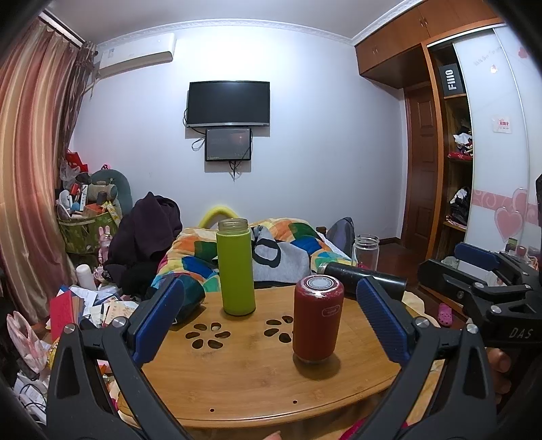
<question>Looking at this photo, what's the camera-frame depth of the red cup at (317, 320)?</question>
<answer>The camera's distance to the red cup at (317, 320) comes out to 0.21 m.</answer>
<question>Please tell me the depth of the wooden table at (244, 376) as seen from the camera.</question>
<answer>The wooden table at (244, 376) appears at a camera distance of 0.22 m.</answer>
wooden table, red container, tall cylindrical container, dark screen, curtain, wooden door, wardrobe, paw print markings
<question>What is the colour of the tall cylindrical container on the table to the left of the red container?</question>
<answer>Green</answer>
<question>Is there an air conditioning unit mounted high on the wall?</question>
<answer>Yes, a white air conditioning unit is mounted high on the wall.</answer>
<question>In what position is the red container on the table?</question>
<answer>The red container is standing upright.</answer>
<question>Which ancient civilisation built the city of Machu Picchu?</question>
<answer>The Inca civilisation</answer>
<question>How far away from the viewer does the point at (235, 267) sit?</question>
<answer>The distance between the lens and the point at (235, 267) is 0.35 m.</answer>
